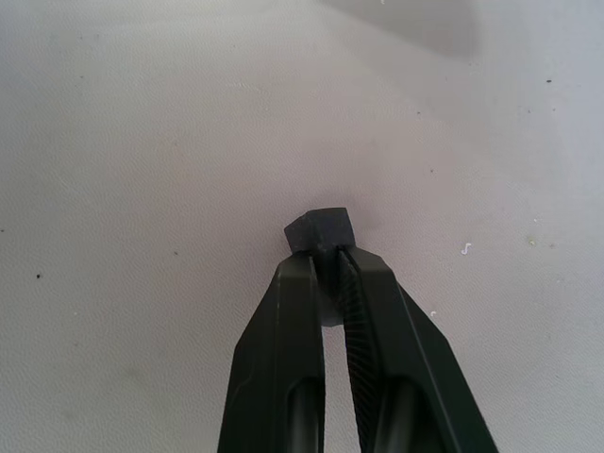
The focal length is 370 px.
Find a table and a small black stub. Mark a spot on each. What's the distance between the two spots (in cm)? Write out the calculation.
Table: at (142, 142), depth ≈ 10.8 cm
Small black stub: at (319, 230), depth ≈ 9.4 cm
Offset across the image ≈ 5.7 cm
Depth offset = 10.8 − 9.4 = 1.4 cm
Total distance = √(offset across the image² + depth offset²) = √(5.7² + 1.4²) = 5.9 cm
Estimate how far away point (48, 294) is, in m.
0.10
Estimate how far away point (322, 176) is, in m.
0.12
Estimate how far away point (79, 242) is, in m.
0.10
